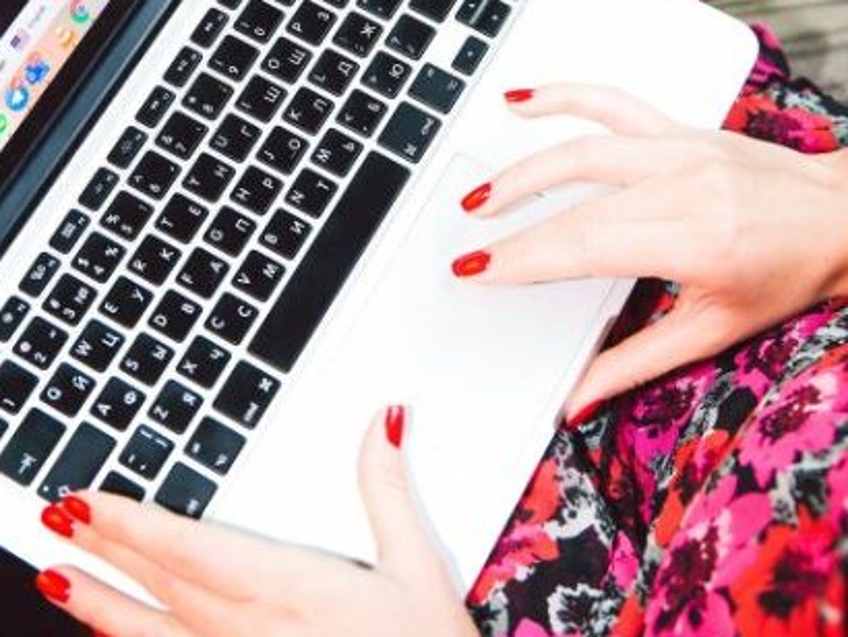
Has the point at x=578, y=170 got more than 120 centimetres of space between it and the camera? No.
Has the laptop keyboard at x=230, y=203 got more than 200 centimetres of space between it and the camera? No.
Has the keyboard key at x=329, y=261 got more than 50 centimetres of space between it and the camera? Yes.
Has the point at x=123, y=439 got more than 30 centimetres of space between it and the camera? Yes.
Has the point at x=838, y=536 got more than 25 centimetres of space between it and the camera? Yes.
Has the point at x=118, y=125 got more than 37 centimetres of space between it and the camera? Yes.
